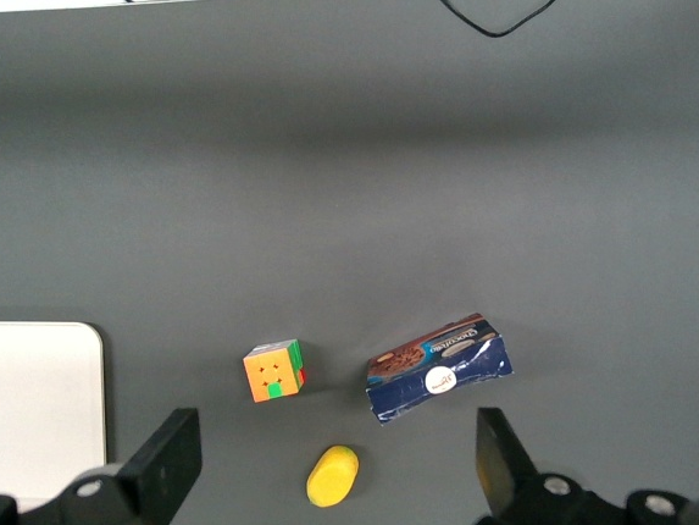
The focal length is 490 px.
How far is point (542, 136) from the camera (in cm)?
60.9
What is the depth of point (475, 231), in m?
0.615
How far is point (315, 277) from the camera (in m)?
0.621
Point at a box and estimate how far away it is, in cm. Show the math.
Location: (464, 352)
Opposite edges: (368, 392), (503, 339)
Size in pixels = √((503 - 368)² + (392 - 339)²) = 145 px
Real size ≈ 15.3 cm
Distance from the camera = focal length × real size / size in pixels = 490 × 15.3 / 145 = 51.7 cm
